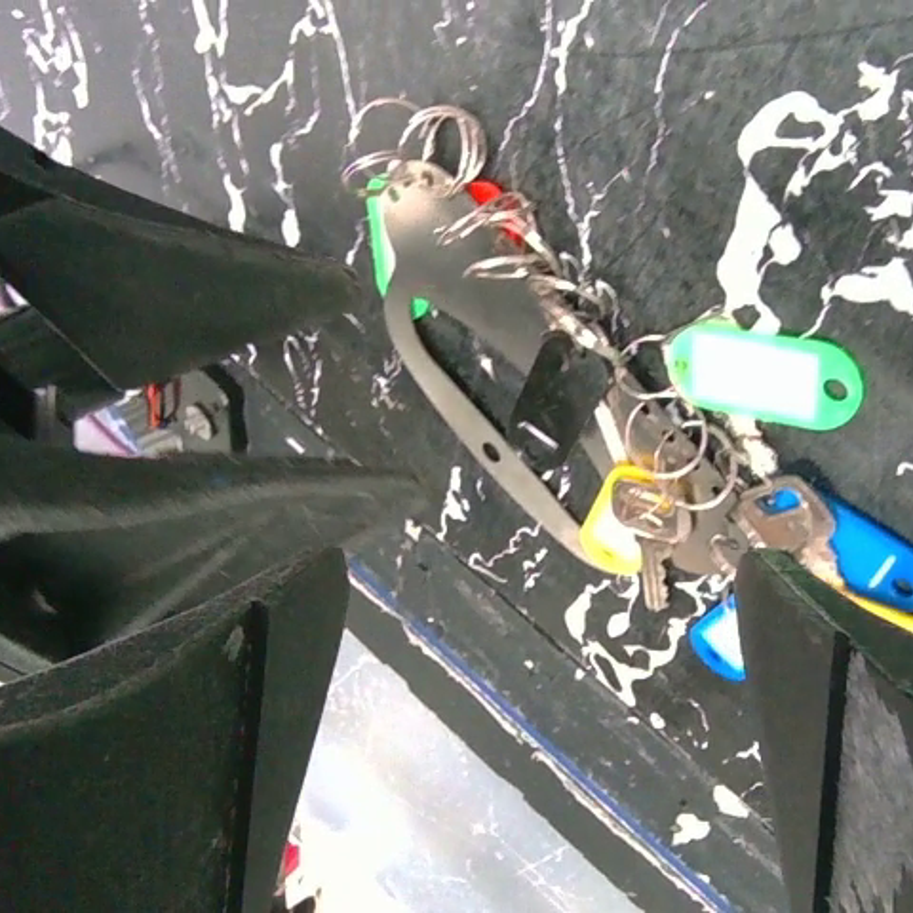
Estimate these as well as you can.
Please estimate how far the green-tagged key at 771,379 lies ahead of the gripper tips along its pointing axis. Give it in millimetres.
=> The green-tagged key at 771,379 is 58 mm ahead.
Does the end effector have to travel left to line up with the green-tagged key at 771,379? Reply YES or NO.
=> NO
